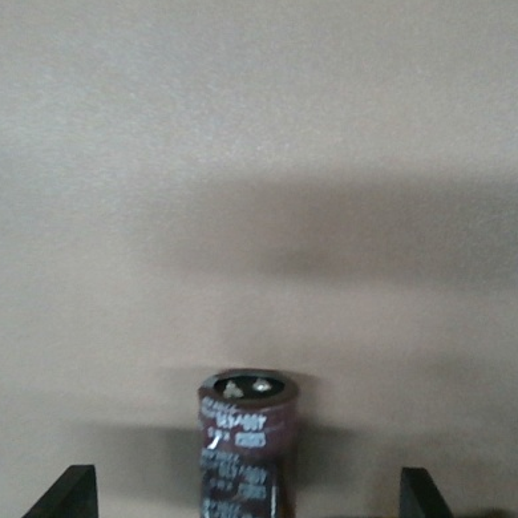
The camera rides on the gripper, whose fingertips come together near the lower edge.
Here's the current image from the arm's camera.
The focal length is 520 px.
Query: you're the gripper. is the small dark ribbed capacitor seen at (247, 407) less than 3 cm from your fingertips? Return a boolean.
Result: False
